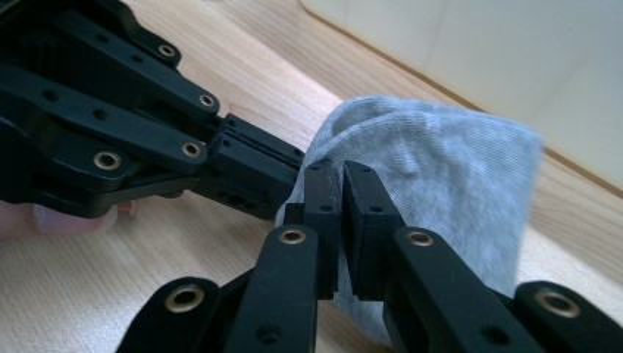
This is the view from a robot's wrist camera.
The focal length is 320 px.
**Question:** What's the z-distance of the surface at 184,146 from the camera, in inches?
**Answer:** 3.5 in

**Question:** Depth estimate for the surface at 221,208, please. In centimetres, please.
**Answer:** 13.9 cm

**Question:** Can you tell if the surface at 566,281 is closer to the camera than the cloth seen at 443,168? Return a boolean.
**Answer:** false

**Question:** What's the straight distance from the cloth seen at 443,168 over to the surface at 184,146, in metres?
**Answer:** 0.073 m

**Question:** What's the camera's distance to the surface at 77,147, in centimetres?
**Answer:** 7.1 cm

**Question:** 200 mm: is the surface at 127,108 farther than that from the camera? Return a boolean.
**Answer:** false

